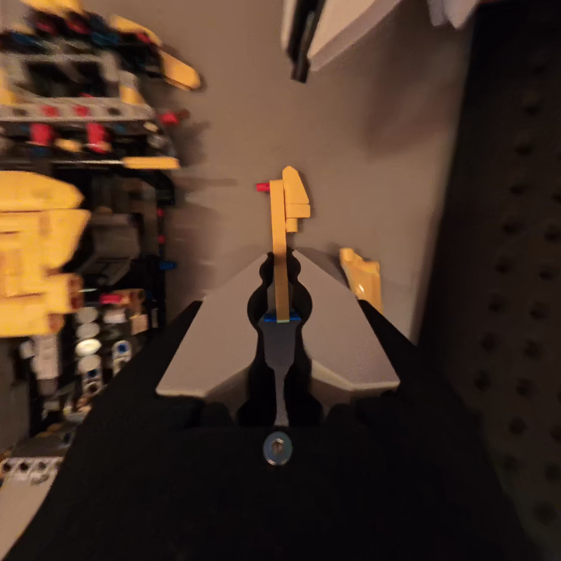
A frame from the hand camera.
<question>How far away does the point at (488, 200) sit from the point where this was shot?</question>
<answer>13.5 cm</answer>
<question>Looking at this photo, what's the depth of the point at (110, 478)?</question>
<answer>4.7 cm</answer>
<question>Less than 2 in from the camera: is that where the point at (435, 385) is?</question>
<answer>nope</answer>
